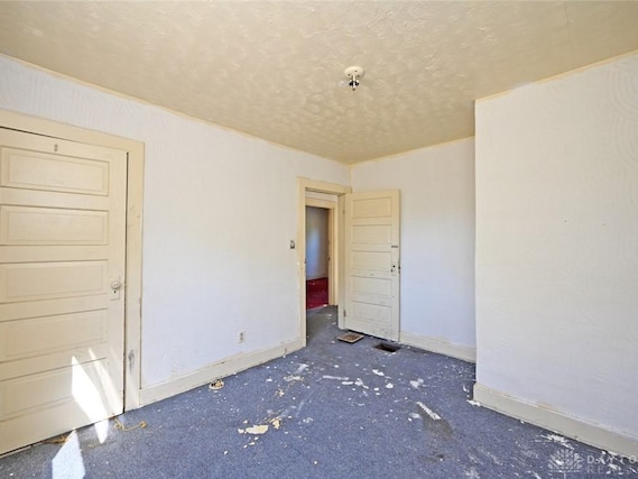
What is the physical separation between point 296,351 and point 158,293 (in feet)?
5.75

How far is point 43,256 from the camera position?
190 centimetres

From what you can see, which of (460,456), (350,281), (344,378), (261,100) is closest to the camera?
(460,456)

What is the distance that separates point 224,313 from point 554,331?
2713 mm

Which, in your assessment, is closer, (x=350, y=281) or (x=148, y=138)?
(x=148, y=138)

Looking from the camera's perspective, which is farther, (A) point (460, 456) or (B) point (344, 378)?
(B) point (344, 378)

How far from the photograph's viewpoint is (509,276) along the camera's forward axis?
225cm

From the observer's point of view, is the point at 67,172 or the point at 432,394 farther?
the point at 432,394

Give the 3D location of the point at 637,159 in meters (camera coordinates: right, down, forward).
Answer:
(1.95, -0.49, 1.81)

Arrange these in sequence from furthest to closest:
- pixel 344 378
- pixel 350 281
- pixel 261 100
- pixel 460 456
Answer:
pixel 350 281 > pixel 344 378 > pixel 261 100 > pixel 460 456

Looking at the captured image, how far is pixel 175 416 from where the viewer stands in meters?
2.18

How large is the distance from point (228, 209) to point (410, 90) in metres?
1.94

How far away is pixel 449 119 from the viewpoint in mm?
2764

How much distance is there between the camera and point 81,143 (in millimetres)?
2036

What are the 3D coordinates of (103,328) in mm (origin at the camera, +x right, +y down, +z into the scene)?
(-1610, 661, 2134)

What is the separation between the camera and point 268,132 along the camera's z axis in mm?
3021

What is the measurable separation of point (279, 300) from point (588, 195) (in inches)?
112

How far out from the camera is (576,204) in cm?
200

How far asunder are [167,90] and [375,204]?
107 inches

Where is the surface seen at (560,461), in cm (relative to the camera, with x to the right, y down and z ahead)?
(144, 133, 177)

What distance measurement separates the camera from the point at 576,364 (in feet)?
6.53

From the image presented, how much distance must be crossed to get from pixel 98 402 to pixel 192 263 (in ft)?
3.96

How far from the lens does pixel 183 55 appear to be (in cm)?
175
